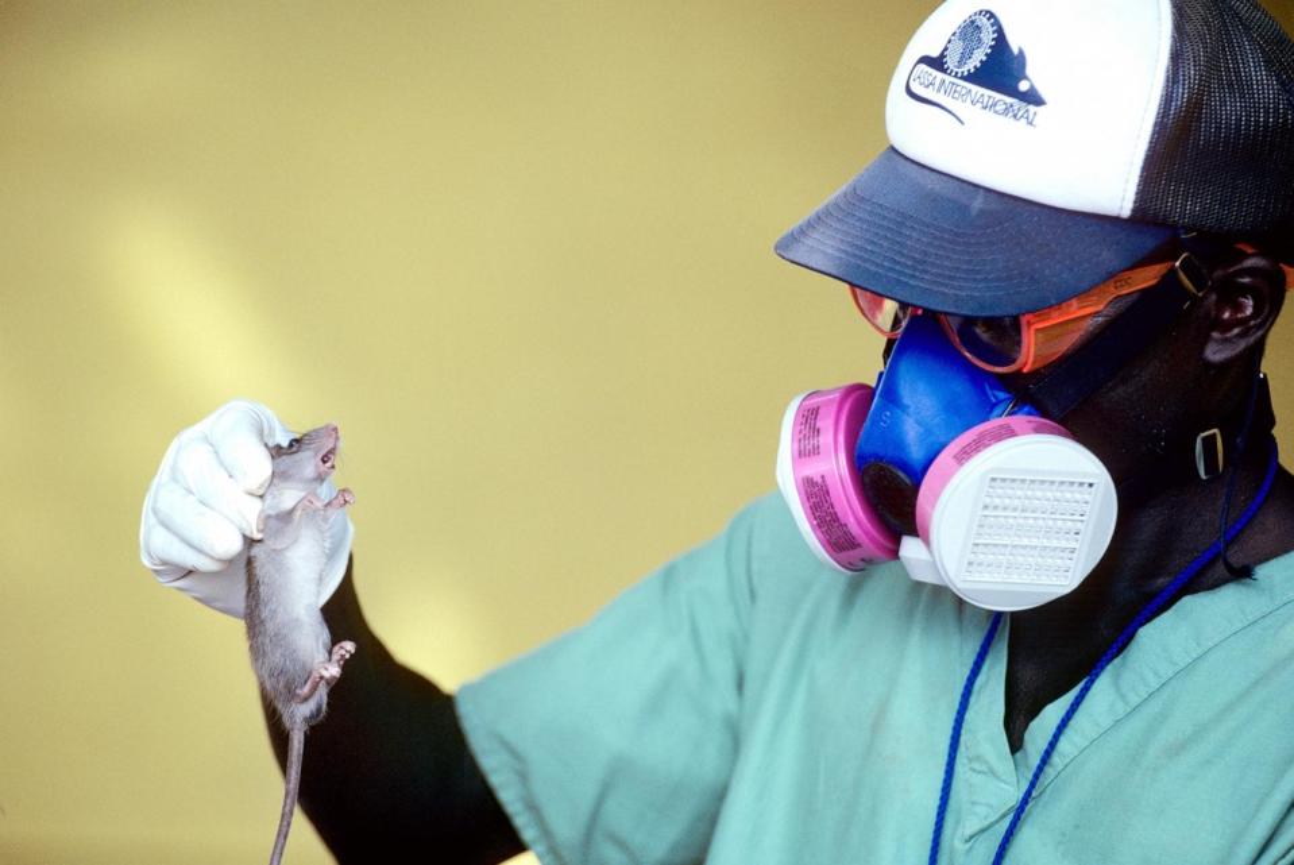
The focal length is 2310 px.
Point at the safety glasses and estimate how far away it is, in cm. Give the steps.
Position in the image: (1015, 329)
Edge pixels: (883, 335), (1171, 267)
Span in the image = √((1171 - 883)² + (335 - 267)²) = 296 px
True span ≈ 12.6 cm
Depth = focal length · true span / span in the image = 2310 · 12.6 / 296 = 98.3 cm
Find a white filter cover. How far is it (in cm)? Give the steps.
Position in the image: (1023, 522)
Edge pixels: (945, 578), (1104, 466)
Span in the image = √((1104 - 945)² + (578 - 466)²) = 194 px
True span ≈ 8.1 cm
Depth = focal length · true span / span in the image = 2310 · 8.1 / 194 = 96.4 cm
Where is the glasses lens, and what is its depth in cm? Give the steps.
Position in the image: (988, 339)
Edge pixels: (943, 319), (1019, 351)
Span in the image = √((1019 - 943)² + (351 - 319)²) = 82 px
True span ≈ 3.5 cm
Depth = focal length · true span / span in the image = 2310 · 3.5 / 82 = 98.6 cm
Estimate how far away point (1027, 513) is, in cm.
96.7
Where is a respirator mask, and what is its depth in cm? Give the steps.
Position in the image: (972, 451)
Edge pixels: (806, 540), (1194, 293)
Span in the image = √((1194 - 806)² + (540 - 293)²) = 460 px
True span ≈ 19.6 cm
Depth = focal length · true span / span in the image = 2310 · 19.6 / 460 = 98.4 cm
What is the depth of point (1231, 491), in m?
1.00
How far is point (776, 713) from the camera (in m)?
1.11
